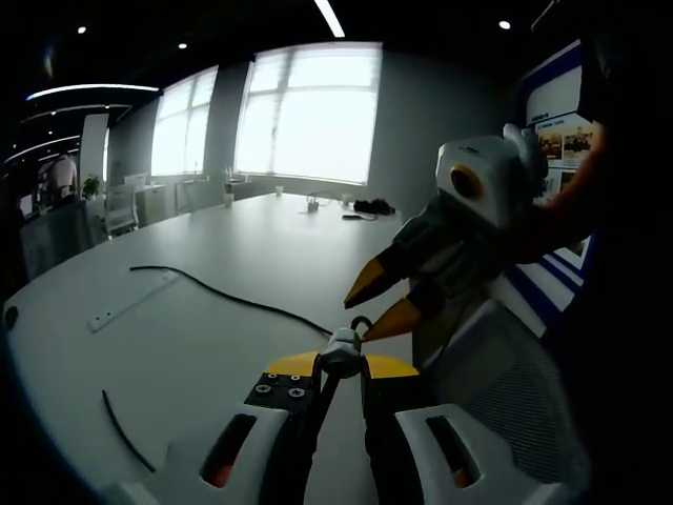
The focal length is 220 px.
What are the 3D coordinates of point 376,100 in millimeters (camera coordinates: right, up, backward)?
(402, 1711, -2018)

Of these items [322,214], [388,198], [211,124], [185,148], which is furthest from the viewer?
[185,148]

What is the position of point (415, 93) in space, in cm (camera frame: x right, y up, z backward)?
(81.7, 175.7, -185.0)

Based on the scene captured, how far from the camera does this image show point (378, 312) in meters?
0.461

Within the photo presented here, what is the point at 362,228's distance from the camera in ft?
3.625

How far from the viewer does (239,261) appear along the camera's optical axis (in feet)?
1.978

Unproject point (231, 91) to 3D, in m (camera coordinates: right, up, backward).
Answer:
(-1.689, 2.541, -2.447)

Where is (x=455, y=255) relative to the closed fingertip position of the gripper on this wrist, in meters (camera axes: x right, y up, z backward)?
(0.092, 0.058, -0.051)

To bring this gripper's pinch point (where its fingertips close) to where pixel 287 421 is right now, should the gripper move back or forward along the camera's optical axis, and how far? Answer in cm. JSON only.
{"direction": "back", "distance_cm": 5.9}

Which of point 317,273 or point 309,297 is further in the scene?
point 317,273

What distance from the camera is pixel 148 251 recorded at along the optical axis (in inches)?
21.92

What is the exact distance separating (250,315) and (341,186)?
2.272 m

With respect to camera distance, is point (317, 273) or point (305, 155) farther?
point (305, 155)

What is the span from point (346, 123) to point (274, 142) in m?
0.988

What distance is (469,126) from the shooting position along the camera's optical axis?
1.791 meters

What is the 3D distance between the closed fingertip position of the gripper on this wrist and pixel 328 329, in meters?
0.292

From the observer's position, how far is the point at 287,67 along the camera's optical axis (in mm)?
2178

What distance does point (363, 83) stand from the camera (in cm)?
203.7

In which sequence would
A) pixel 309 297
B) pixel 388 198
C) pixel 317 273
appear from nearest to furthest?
pixel 309 297
pixel 317 273
pixel 388 198

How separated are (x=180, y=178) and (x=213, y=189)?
2815mm

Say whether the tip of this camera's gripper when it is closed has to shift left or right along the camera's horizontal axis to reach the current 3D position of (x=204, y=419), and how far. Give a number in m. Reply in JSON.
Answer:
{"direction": "left", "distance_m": 0.174}

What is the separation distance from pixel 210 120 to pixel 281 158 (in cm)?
164.6

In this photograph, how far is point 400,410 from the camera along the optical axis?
61 mm

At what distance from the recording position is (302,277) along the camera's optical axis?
57.2cm

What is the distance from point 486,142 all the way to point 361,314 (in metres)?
0.396

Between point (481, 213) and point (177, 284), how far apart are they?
1.943 feet

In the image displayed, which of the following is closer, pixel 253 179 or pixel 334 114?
pixel 334 114
